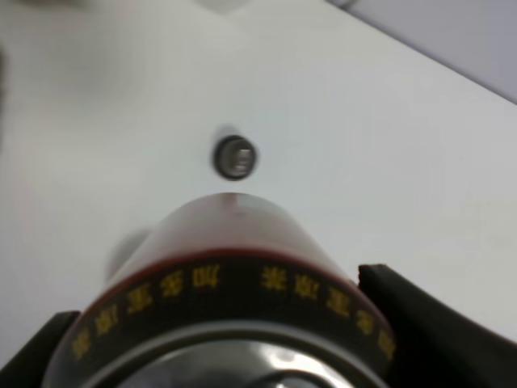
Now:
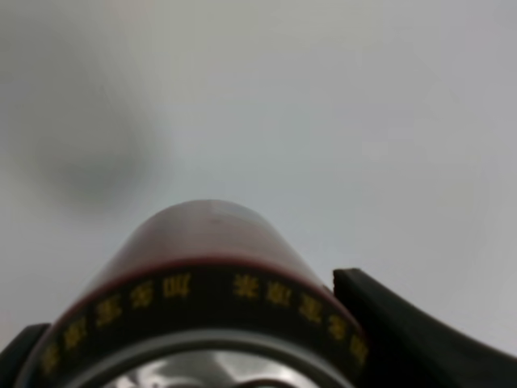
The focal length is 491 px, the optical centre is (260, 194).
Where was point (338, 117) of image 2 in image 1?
[455, 255]
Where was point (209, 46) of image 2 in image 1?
[393, 185]
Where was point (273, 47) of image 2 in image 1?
[429, 198]
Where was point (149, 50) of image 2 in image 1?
[359, 176]
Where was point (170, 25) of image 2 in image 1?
[375, 165]
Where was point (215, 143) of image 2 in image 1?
[379, 246]
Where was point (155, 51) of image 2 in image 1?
[362, 178]
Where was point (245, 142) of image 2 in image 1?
[397, 251]
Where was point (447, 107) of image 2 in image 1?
out of view
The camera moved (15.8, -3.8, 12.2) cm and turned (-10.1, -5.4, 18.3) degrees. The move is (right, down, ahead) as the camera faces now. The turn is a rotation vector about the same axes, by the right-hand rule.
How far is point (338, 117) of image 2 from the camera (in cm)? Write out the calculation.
Match in image 1: (455, 255)
Lens distortion: small
With the camera's turn undone = (455, 255) rotated by (10.1, 5.4, -18.3) degrees = (507, 95)
Disparity in x = 507 − 338 = 169 px
Pixels from centre = 507 − 260 = 247 px
Depth = (focal length × move right − pixels from centre × move ahead) ÷ disparity = (491 × 15.8 − 247 × 12.2) ÷ 169 = (7757.8 − 3013.4) ÷ 169 = 4744.4 ÷ 169 = 28.1 cm
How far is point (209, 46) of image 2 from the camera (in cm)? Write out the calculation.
Match in image 1: (393, 185)
Lens distortion: small
With the camera's turn undone = (393, 185) rotated by (10.1, 5.4, -18.3) degrees = (423, 45)
Disparity in x = 423 − 209 = 214 px
Pixels from centre = 423 − 260 = 163 px
Depth = (focal length × move right − pixels from centre × move ahead) ÷ disparity = (491 × 15.8 − 163 × 12.2) ÷ 214 = (7757.8 − 1988.6) ÷ 214 = 5769.2 ÷ 214 = 27.0 cm
